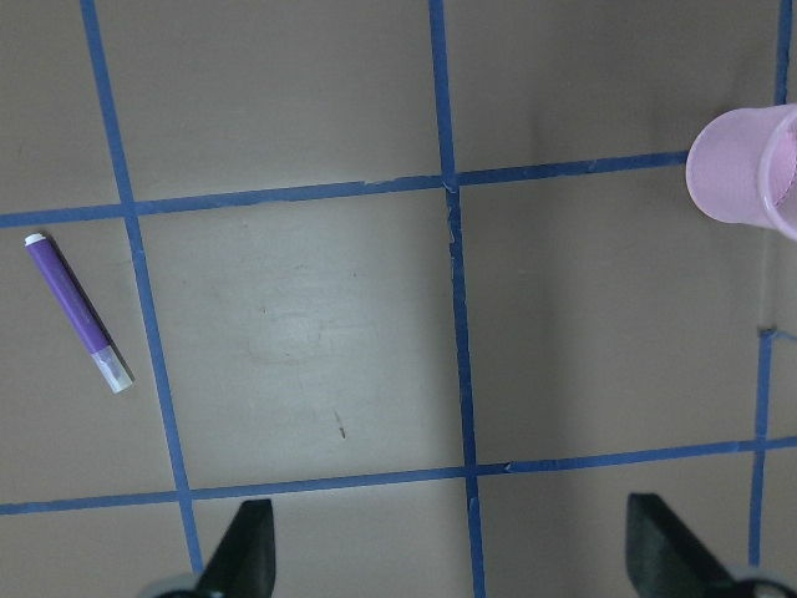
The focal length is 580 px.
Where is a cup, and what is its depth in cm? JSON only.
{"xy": [742, 156], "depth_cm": 35.4}
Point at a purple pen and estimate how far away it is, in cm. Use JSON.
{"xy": [51, 267], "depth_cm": 43.0}
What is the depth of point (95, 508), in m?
0.491
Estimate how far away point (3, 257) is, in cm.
44.0
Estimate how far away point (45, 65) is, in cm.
40.8
